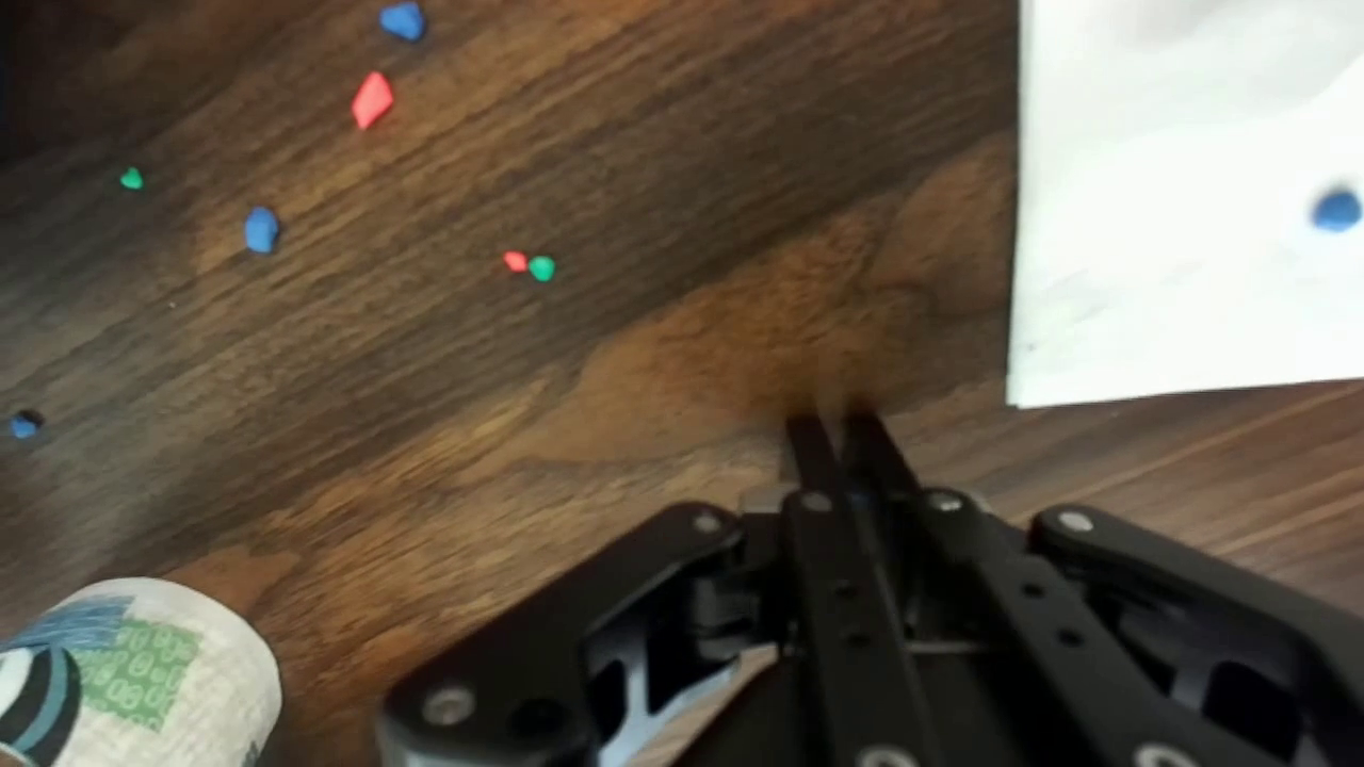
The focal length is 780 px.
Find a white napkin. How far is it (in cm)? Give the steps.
Location: (1186, 289)
Endpoints: (1019, 203), (1315, 203)
Apparent span = 1315 - 1019 = 296 px
Physical span ≈ 5.4 cm
Distance = focal length * physical span / apparent span = 780 * 5.4 / 296 = 14.2 cm
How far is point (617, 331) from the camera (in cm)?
16.4
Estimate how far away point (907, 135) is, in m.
0.146
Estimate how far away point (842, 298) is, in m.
0.160
